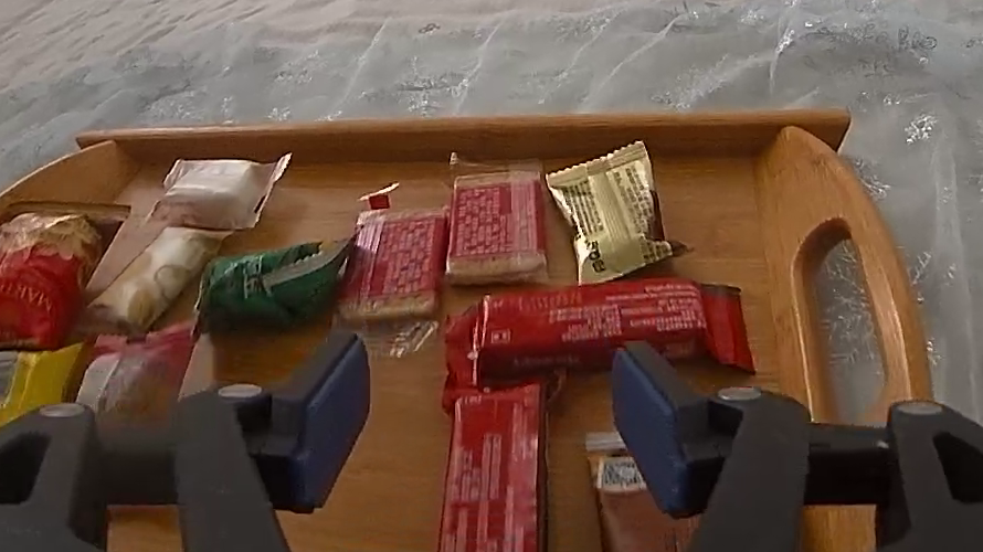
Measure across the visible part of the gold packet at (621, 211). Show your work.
Actual span ≈ 3.3 cm
Endpoints: (573, 228), (658, 199)
Span in the image = √((658 − 573)² + (228 − 199)²) = 90 px
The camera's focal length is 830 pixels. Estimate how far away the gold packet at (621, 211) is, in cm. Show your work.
Distance from the camera = focal length × actual span ÷ span in the image = 830 × 3.3 ÷ 90 = 30.4 cm
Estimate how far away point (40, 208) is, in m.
0.319
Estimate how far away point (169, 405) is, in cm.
23.1
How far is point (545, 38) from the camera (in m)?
0.471
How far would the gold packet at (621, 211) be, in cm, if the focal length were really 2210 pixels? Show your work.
Distance from the camera = focal length × actual span ÷ span in the image = 2210 × 3.3 ÷ 90 = 81.0 cm
